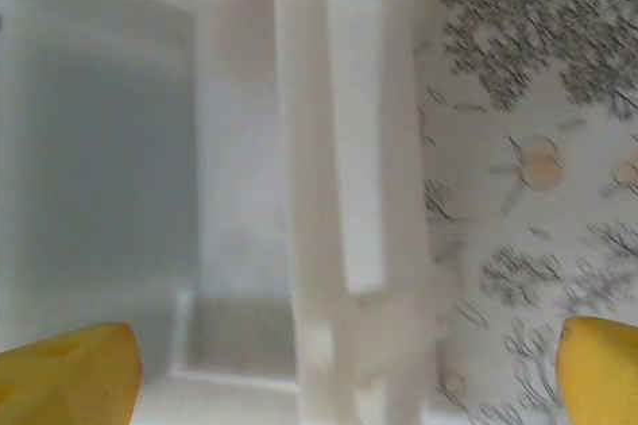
Input: How far to the side of the end effector does the white rectangular plastic tray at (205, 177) lie? [centimetres] No need to be exact. Answer in JSON. Positive means right.
Output: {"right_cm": -6}
Input: How far is the white rectangular plastic tray from me, looking through this camera? [centimetres] No need to be exact. Answer in JSON.
Output: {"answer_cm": 22}
